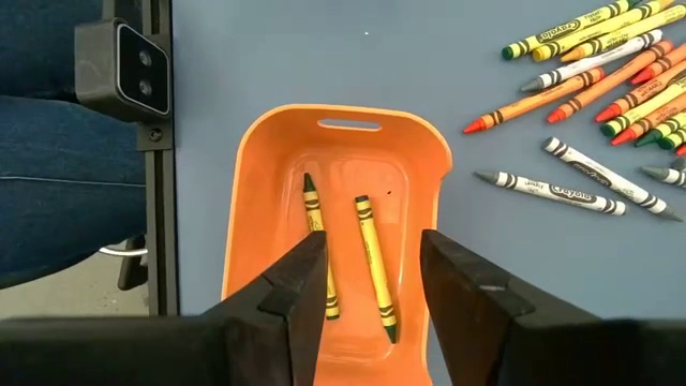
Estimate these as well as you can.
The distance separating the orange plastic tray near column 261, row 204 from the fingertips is 11 cm.
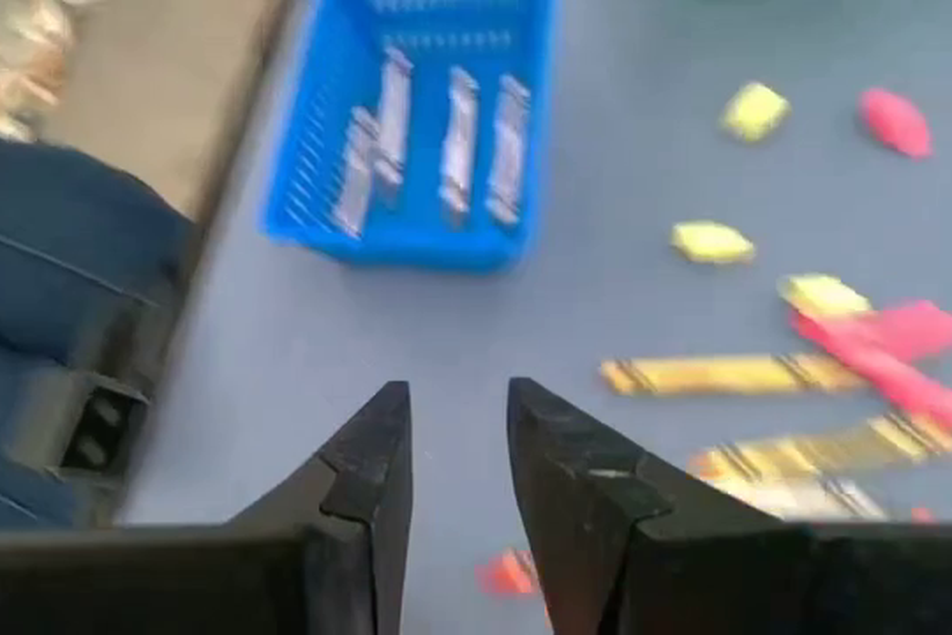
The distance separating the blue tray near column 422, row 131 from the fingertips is 23 cm.
